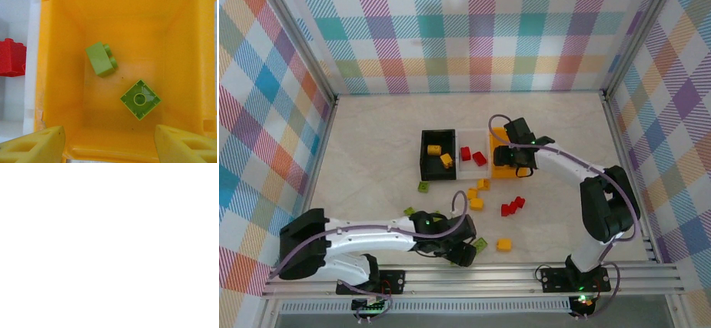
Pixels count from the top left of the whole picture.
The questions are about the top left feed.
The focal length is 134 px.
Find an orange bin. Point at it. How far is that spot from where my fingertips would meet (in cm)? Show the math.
Where the fingertips would meet: at (108, 132), depth ≈ 9.3 cm
Orange bin: at (58, 68), depth ≈ 11.0 cm
Ahead = object depth − fingertip depth = 11.0 − 9.3 = 1.7 cm
Right of the fingertips ≈ -4.2 cm
Down from the fingertips ≈ -4.6 cm
Straight-line distance = √(ahead² + right² + down²) = √(1.7² + (-4.2)² + (-4.6)²) = 6.5 cm
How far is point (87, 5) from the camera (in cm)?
14.4
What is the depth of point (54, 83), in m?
0.11
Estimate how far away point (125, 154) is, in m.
0.12
